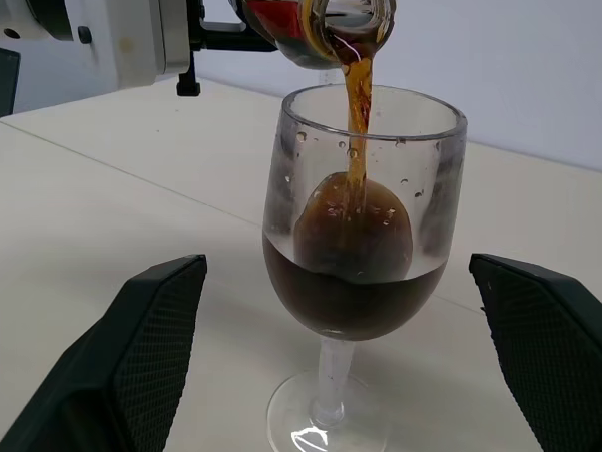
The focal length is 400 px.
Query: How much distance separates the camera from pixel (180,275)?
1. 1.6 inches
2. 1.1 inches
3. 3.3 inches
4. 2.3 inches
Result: 3
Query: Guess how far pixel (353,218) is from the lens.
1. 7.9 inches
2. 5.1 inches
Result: 2
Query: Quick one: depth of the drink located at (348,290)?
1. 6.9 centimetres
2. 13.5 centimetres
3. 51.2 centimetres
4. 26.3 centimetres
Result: 2
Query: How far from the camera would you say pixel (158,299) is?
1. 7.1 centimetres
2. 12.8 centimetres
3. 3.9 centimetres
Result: 1
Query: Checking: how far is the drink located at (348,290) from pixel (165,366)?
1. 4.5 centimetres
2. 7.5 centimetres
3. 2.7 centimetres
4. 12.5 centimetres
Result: 2
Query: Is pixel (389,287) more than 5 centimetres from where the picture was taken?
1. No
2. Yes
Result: 2
